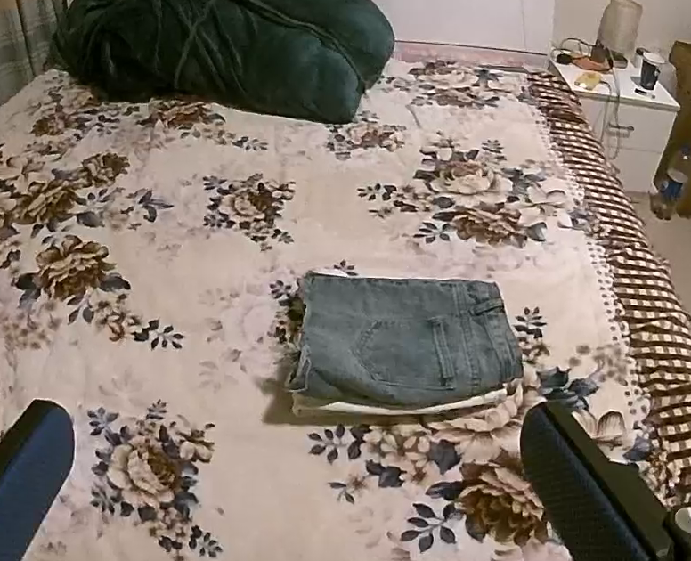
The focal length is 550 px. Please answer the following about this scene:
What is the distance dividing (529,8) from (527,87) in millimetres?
399

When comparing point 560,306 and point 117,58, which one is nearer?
point 560,306

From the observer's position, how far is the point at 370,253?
1072 mm

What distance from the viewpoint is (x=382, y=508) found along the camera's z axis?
71.1 cm

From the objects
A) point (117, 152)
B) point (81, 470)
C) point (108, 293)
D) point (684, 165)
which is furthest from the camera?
point (684, 165)

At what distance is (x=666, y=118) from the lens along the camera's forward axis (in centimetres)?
176.9

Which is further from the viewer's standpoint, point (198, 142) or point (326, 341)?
point (198, 142)

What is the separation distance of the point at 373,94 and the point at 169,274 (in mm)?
874

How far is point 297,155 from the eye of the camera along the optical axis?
1.303 metres

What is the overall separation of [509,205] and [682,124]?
1283mm

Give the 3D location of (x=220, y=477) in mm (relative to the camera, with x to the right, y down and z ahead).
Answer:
(-173, 285, 734)

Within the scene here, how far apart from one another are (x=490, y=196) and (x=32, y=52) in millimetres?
1798

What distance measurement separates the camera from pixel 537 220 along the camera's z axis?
115.7 cm

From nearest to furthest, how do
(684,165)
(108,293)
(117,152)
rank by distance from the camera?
(108,293)
(117,152)
(684,165)

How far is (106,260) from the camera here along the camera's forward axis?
1017mm

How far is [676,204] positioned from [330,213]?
5.449 ft

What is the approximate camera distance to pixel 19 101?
148.4 cm

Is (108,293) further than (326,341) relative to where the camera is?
Yes

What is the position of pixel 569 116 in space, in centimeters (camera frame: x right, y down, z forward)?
(69.5, -48.7, 151.9)

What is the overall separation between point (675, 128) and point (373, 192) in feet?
4.970

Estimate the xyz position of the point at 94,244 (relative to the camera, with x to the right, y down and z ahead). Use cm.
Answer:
(-51.7, -7.0, 104.5)

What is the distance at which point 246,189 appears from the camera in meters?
1.197

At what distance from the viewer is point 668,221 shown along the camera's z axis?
201.6cm
